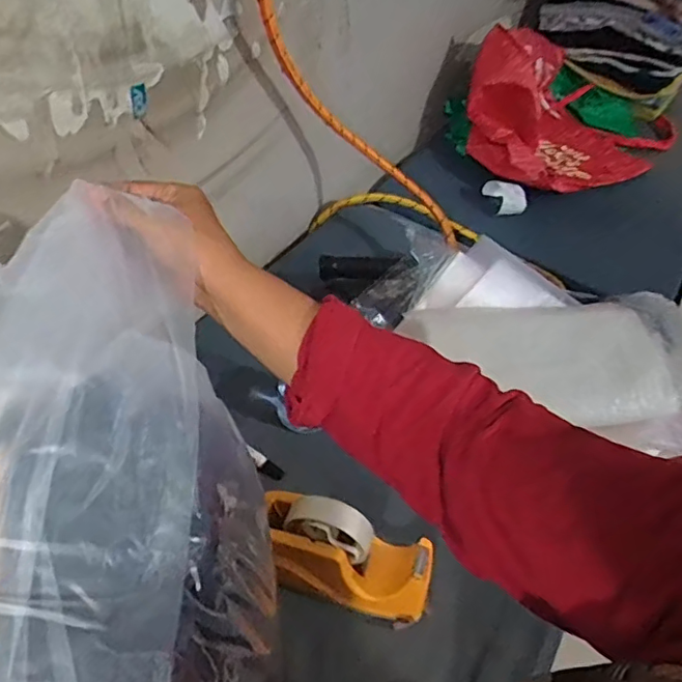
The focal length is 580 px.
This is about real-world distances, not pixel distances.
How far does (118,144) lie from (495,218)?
0.826 metres

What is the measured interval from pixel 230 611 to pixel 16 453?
5.69 inches

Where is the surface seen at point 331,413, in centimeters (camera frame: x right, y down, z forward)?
(-0.7, 4.8, 39.1)

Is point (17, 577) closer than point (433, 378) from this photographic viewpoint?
Yes

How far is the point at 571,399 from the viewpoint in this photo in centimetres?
75.3

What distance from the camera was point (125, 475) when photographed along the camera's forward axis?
1.018 ft

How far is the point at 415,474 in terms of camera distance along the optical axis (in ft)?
1.254

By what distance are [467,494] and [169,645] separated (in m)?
0.181

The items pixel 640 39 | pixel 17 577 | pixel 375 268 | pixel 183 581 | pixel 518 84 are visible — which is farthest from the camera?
pixel 640 39

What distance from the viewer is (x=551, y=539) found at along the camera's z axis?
0.967 ft

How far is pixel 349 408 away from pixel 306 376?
0.036 meters

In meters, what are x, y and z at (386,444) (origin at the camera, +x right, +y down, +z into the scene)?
(0.030, 0.068, 0.382)

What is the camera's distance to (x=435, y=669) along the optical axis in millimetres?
570

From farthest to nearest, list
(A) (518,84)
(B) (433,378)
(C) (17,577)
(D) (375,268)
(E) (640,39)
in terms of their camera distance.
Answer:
(E) (640,39)
(A) (518,84)
(D) (375,268)
(B) (433,378)
(C) (17,577)

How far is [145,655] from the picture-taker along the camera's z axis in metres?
0.275

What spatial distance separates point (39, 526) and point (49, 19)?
0.388m

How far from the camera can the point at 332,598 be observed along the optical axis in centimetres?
59.6

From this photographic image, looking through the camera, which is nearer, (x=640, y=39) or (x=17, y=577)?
(x=17, y=577)

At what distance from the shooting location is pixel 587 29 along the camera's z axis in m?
1.432

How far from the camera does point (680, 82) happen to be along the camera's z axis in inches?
54.51

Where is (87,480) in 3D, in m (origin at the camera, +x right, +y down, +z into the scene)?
(-0.132, 0.073, 0.303)

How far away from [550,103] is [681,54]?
0.302 metres

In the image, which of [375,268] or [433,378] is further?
[375,268]
